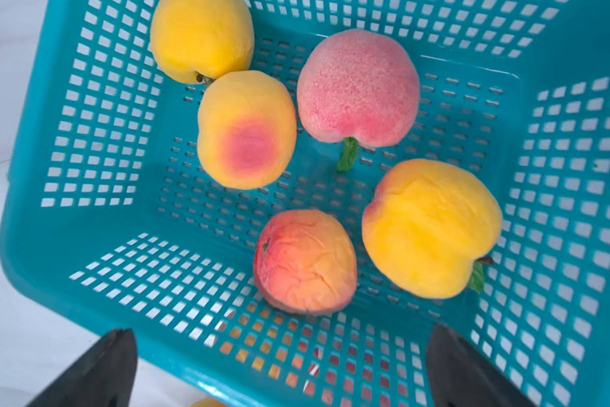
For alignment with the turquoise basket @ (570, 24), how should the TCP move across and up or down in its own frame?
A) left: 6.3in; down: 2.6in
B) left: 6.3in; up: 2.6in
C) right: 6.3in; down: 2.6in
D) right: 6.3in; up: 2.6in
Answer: D) right: 6.3in; up: 2.6in
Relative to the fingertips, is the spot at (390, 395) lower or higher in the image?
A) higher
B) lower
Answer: B) lower
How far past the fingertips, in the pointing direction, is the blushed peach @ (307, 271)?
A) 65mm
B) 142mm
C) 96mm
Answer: C) 96mm
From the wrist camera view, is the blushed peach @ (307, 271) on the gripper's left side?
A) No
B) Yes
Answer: A) No
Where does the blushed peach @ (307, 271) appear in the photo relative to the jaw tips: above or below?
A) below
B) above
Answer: B) above
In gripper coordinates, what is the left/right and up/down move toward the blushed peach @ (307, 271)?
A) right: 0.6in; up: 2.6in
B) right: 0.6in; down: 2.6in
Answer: B) right: 0.6in; down: 2.6in
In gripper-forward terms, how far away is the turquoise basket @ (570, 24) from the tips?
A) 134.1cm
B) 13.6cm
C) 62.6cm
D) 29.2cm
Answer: B) 13.6cm
